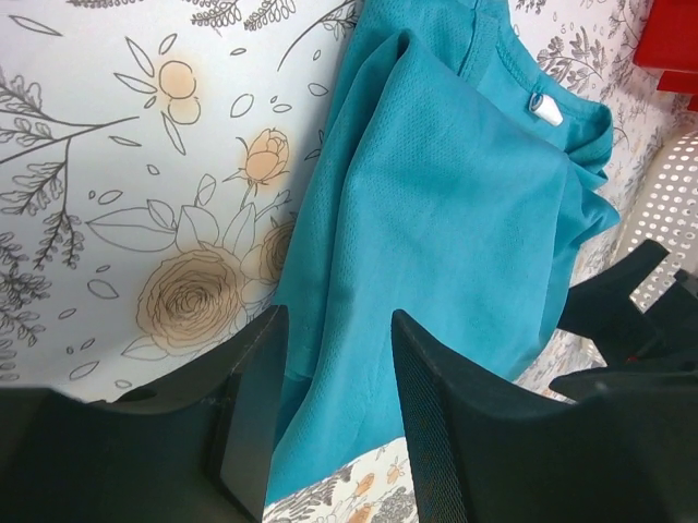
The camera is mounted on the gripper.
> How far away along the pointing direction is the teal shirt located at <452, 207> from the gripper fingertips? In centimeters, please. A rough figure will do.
6
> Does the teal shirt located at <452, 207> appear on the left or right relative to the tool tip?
right
